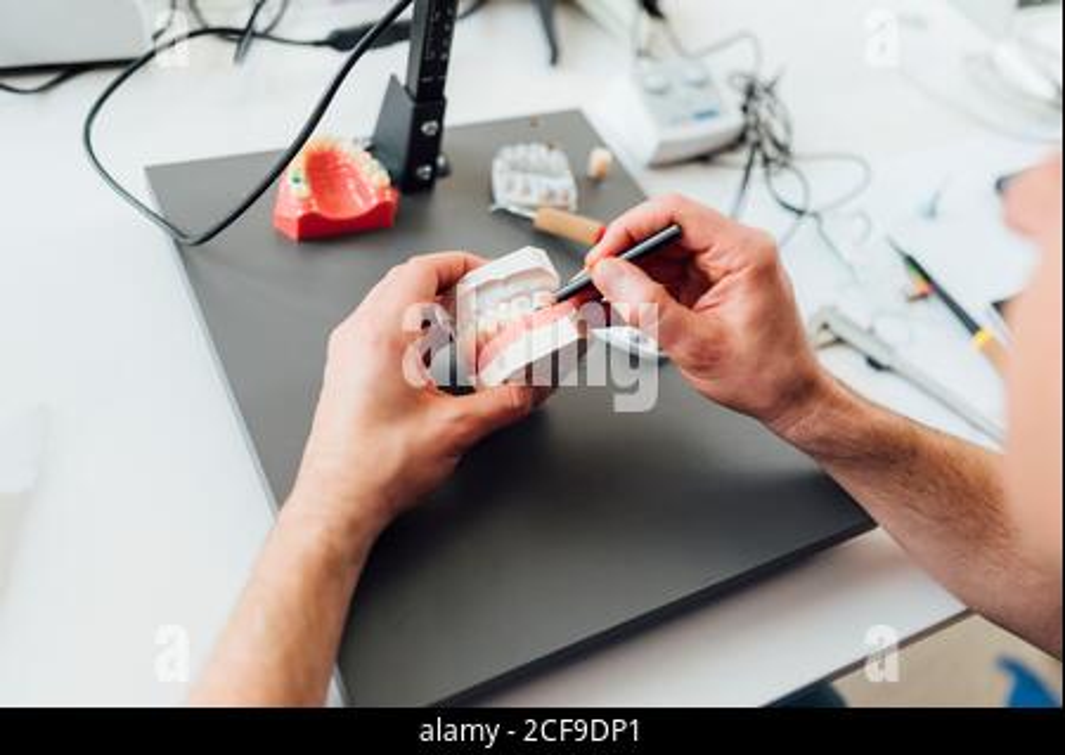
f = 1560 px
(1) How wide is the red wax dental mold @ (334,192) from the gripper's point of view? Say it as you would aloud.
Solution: seven centimetres
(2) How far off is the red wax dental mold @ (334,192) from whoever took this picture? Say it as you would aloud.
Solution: ninety-six centimetres
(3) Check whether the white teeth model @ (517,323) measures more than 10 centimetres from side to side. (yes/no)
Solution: no
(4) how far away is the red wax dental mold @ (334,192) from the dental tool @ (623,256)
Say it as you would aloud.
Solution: twenty-one centimetres
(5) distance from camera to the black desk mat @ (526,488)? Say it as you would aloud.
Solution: eighty-four centimetres
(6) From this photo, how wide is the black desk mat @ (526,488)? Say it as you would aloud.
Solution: thirty-eight centimetres
